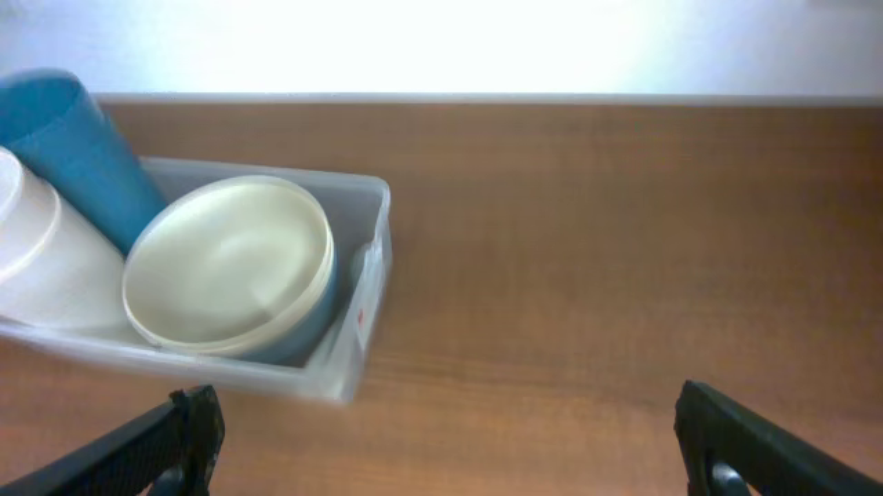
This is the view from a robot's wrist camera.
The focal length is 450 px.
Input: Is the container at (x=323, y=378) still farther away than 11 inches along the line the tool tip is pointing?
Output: no
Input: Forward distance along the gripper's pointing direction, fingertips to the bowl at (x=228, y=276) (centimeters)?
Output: 31.2 centimeters
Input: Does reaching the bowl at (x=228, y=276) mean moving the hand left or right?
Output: left
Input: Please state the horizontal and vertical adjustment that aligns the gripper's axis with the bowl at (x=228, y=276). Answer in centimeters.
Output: 20.7 centimeters to the left / 13.7 centimeters down
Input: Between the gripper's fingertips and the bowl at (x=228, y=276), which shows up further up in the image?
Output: the bowl at (x=228, y=276)
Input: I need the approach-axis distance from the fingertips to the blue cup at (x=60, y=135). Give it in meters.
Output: 0.246 meters
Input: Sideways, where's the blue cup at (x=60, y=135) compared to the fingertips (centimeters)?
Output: 27.1 centimeters to the left
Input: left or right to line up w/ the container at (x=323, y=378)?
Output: left
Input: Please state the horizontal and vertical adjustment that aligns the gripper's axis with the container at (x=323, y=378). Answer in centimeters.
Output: 8.1 centimeters to the left / 14.3 centimeters down
